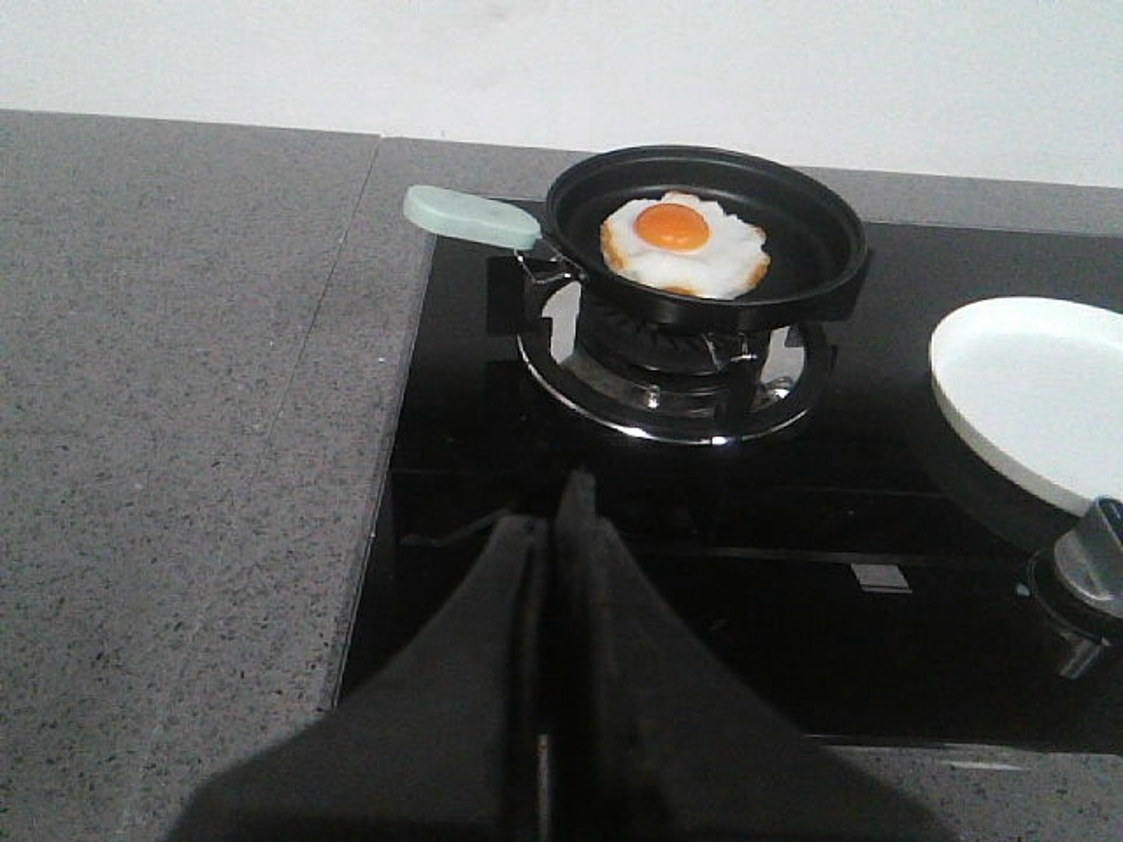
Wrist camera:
In the frame, is the plate at pixel [1027, 369] to the right or to the left of the pale green handle at pixel [443, 211]? right
Direction check: does moving the pale green handle at pixel [443, 211] to the fried egg at pixel [676, 244] mean going left or right in the image? right
vertically in the picture, does the plate at pixel [1027, 369] go down or up to reach the pale green handle at pixel [443, 211]? up
